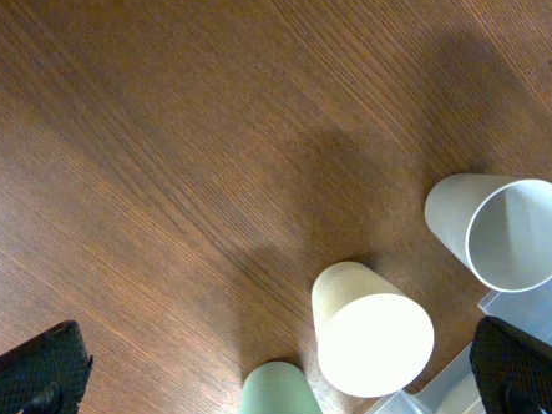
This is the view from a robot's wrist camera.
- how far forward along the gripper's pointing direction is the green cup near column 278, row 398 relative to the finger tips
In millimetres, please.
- Roughly 130 mm.
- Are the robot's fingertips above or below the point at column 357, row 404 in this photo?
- The robot's fingertips appear above the point at column 357, row 404 in the photo.
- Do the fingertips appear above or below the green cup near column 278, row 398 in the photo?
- In the photo, the fingertips are above the green cup near column 278, row 398.
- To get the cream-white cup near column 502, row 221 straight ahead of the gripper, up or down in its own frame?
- Go down.
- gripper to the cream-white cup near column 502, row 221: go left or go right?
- The cream-white cup near column 502, row 221? right.
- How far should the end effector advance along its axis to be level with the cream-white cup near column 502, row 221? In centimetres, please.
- Looks like 20.9 cm.
